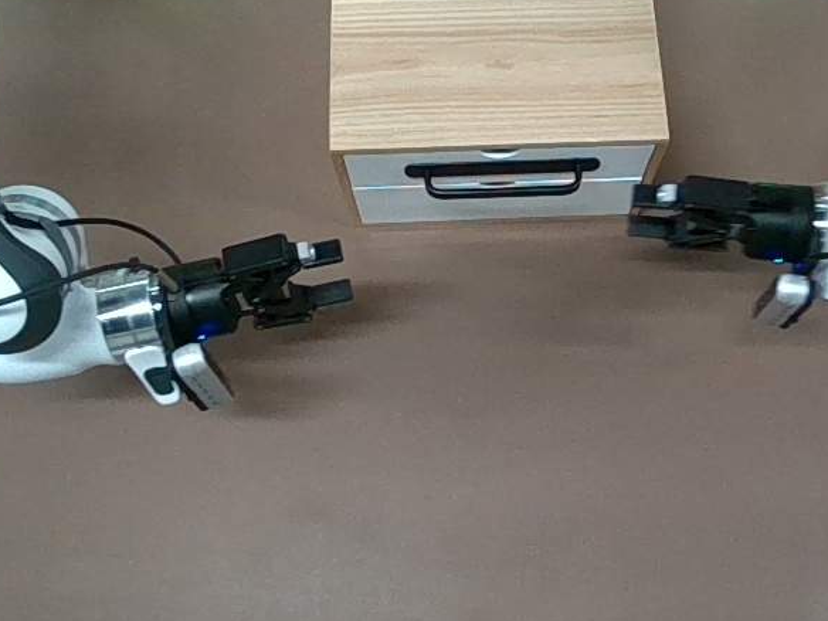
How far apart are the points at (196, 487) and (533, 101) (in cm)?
56.6
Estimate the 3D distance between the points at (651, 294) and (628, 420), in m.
0.156
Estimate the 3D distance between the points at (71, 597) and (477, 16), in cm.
76.5
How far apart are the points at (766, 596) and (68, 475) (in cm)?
78.6
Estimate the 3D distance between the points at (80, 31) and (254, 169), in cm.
32.1
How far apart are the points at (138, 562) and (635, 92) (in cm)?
73.7
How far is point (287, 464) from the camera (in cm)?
104.7
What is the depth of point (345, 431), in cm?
106.0
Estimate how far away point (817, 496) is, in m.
1.032
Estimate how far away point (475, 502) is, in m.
1.036
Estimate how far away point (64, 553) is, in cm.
101.3
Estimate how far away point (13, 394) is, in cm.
107.4
